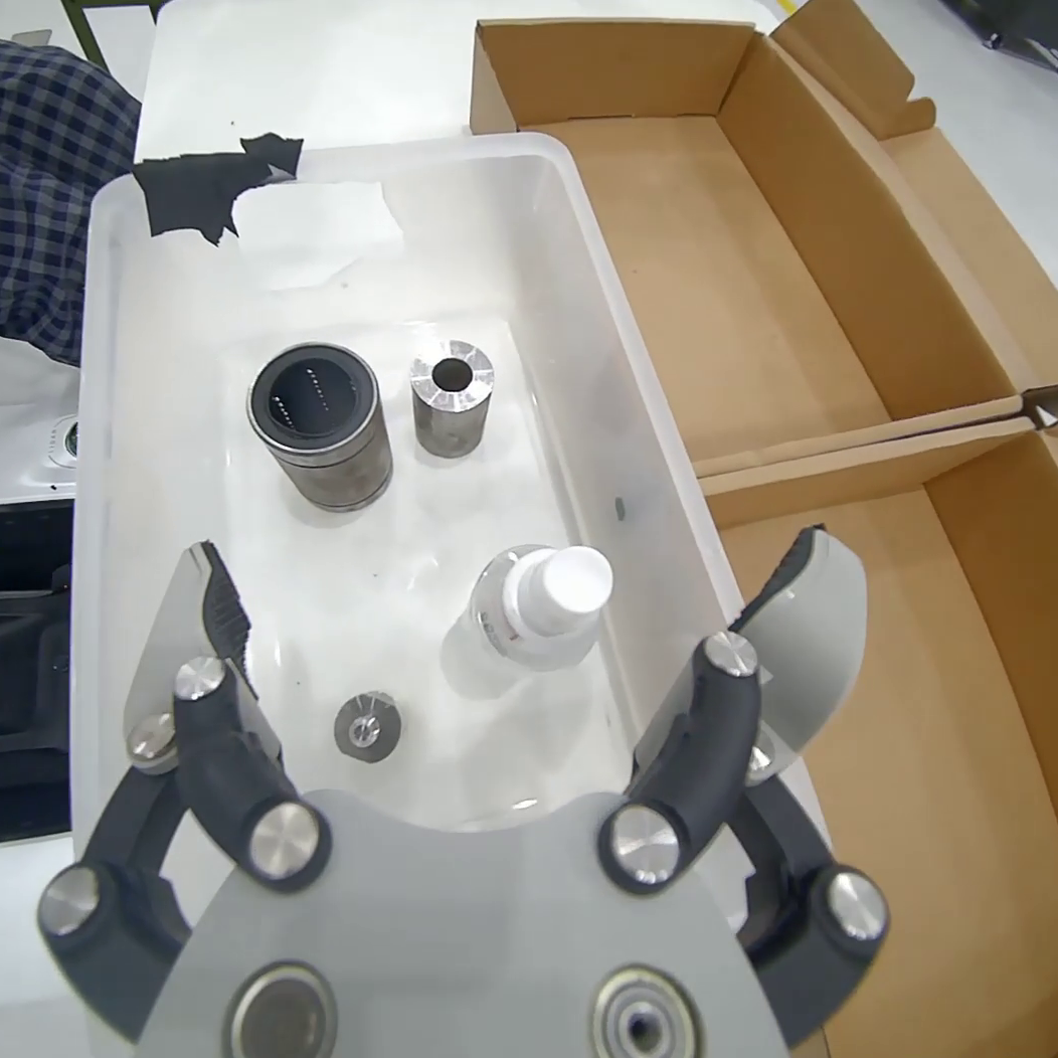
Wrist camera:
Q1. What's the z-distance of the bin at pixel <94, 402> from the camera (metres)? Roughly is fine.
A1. 0.15 m

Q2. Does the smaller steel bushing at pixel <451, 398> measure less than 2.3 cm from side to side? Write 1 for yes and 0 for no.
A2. 0

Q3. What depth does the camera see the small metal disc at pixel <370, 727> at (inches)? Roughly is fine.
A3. 7 in

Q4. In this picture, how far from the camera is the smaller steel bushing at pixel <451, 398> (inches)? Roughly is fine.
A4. 8 in

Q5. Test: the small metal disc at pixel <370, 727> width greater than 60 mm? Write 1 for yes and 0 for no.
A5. 0

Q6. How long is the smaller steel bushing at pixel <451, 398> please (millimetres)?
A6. 59 mm

